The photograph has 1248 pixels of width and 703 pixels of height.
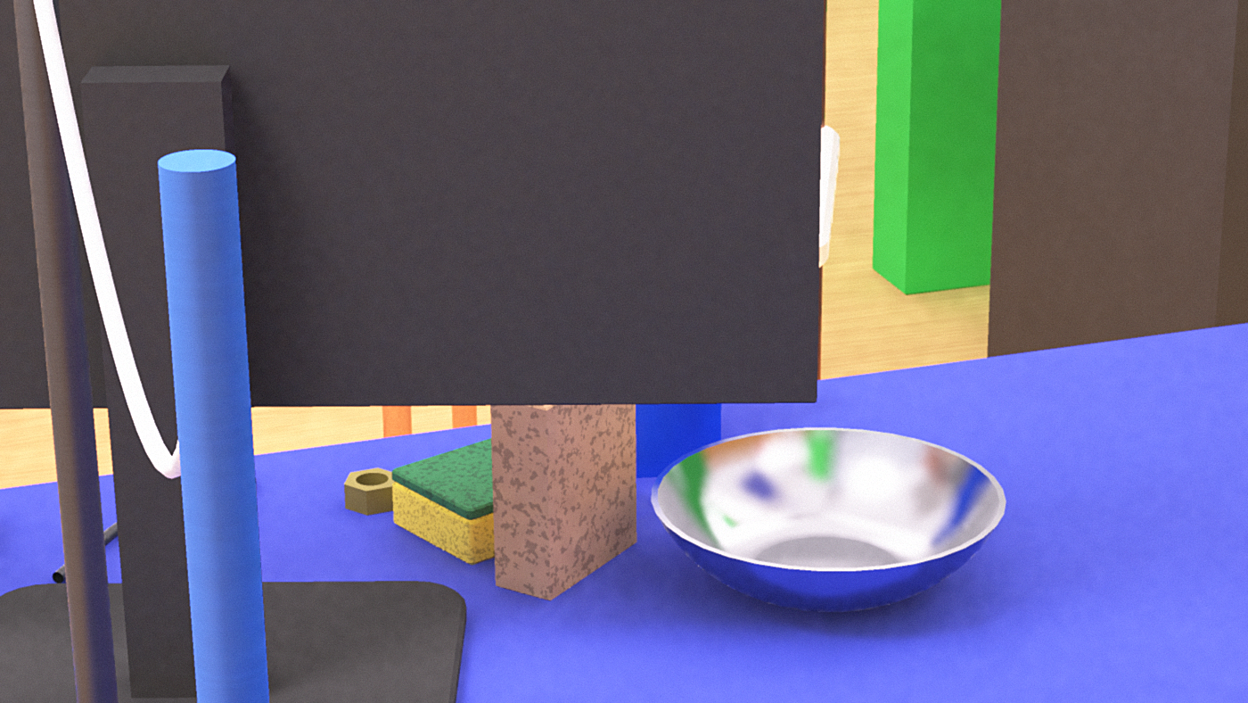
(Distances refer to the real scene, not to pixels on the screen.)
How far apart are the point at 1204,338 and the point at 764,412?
28.2cm

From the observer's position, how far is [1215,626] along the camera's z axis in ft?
4.068

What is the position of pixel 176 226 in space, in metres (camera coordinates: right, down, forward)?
(-0.118, -0.033, 0.722)

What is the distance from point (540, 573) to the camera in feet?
4.161

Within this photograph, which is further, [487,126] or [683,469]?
[683,469]

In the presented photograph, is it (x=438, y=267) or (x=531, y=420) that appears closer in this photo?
(x=438, y=267)

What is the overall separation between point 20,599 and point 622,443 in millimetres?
288

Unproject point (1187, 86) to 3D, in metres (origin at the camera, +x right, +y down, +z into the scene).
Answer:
(0.582, -0.273, 2.825)

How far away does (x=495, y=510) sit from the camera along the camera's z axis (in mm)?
1272

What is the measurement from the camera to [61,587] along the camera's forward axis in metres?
1.267

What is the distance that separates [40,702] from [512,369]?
0.247 m

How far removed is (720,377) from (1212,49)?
5.737ft

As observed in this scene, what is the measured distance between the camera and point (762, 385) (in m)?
1.142

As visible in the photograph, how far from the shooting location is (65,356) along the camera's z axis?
914 mm

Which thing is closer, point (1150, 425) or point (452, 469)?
point (452, 469)

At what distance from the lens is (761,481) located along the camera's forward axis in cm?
134.3

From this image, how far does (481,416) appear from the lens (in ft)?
10.991
